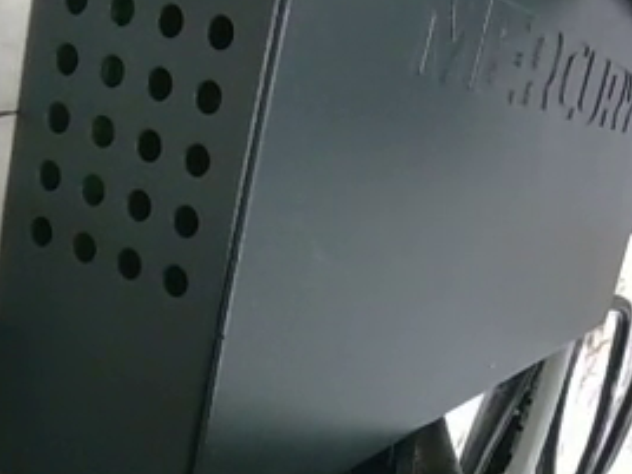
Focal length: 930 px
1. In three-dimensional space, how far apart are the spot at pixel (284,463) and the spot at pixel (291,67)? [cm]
4
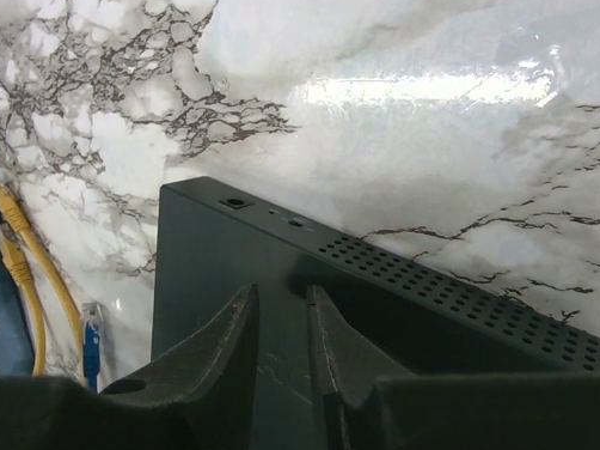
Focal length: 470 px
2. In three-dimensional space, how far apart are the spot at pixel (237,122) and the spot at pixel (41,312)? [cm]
23
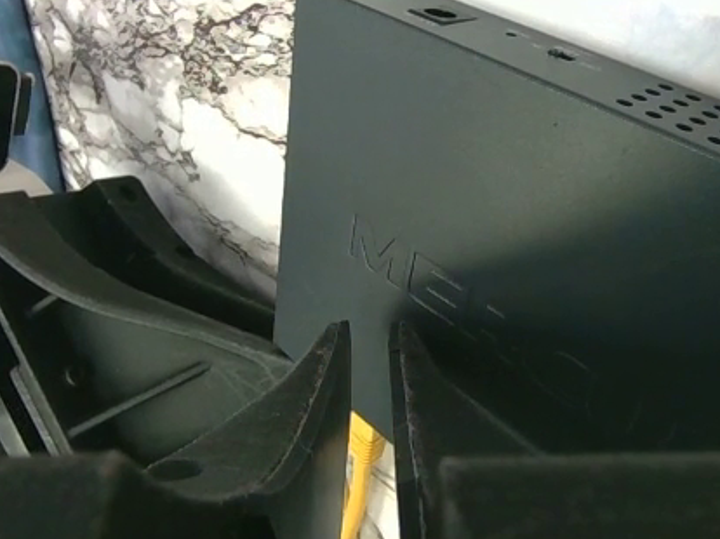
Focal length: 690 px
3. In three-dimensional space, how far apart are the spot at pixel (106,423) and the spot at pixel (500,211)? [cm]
14
